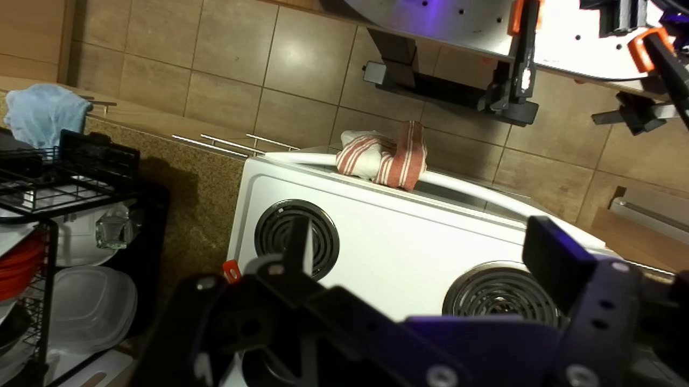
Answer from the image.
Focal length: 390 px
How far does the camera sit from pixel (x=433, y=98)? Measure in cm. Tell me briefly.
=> Roughly 150.9 centimeters.
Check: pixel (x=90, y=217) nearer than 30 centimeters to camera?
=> No.
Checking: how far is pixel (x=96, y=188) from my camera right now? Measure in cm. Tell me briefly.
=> About 78.6 centimeters.
